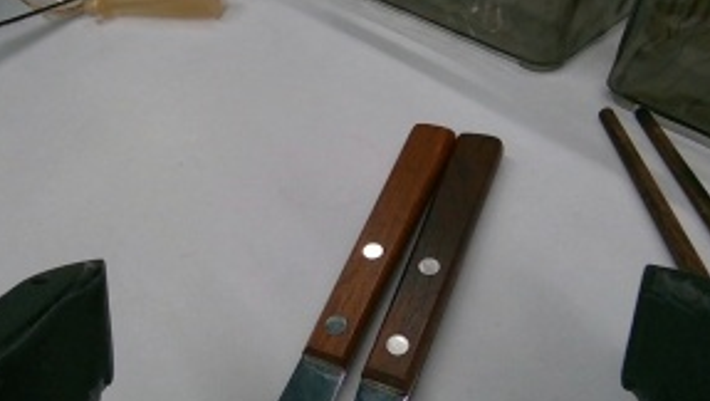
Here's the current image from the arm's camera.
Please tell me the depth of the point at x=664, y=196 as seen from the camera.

17.5 cm

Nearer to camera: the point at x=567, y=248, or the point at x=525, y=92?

The point at x=567, y=248

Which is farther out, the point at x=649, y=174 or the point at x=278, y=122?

The point at x=278, y=122

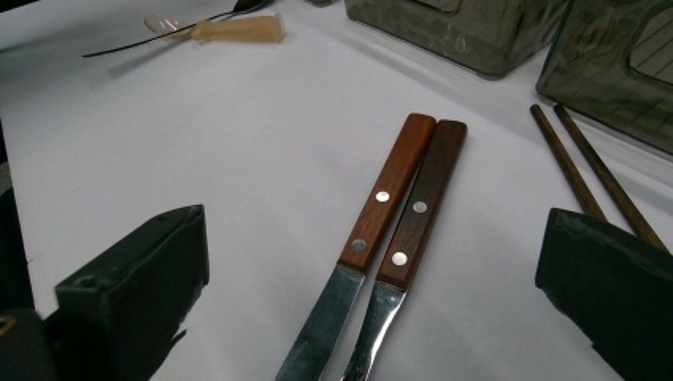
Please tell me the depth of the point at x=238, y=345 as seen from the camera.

13.2 cm

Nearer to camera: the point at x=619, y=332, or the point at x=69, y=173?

The point at x=619, y=332

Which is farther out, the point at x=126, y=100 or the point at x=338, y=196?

The point at x=126, y=100

